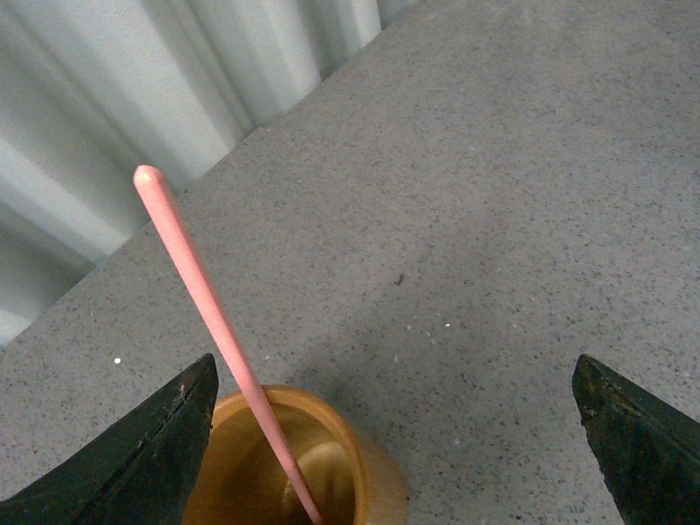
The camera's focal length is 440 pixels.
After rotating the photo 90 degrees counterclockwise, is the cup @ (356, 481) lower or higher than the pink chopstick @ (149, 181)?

higher

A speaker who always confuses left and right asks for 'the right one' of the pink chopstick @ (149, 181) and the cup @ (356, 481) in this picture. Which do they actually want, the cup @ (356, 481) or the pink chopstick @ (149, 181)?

the pink chopstick

